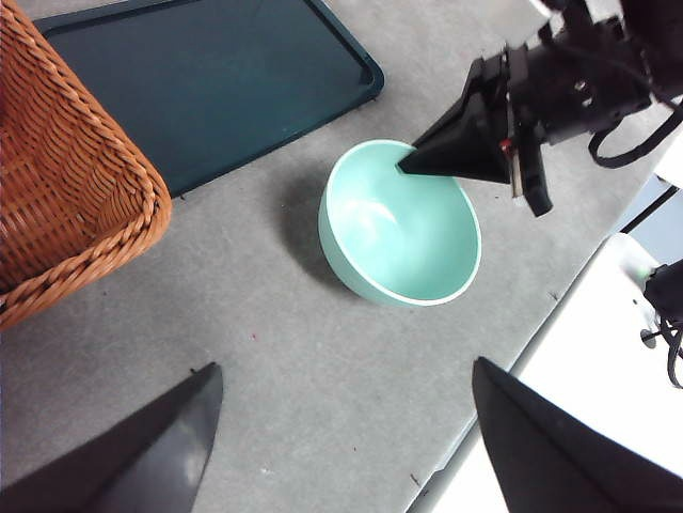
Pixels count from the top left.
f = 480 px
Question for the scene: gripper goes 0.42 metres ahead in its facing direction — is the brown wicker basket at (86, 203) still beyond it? no
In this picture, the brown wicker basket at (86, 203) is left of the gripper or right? left
